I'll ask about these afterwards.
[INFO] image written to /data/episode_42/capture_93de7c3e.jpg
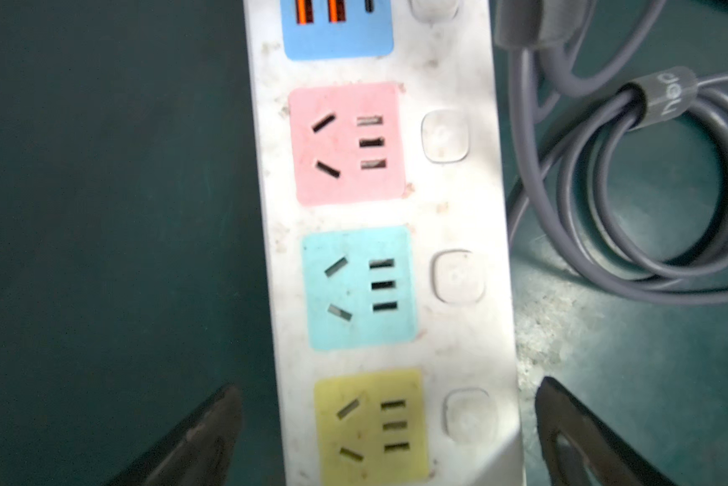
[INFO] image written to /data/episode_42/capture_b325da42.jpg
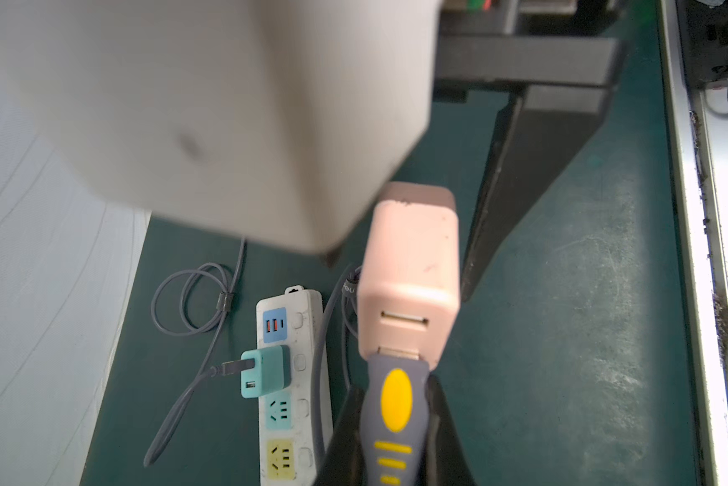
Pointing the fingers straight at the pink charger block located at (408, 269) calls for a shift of 0.7 cm right and 5.3 cm up.
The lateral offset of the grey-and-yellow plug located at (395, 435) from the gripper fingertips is 0.4 cm right.
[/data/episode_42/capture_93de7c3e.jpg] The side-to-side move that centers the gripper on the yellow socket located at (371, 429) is 0.2 cm left.
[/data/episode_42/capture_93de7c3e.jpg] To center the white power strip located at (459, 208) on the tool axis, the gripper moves 2.5 cm right and 5.7 cm up.
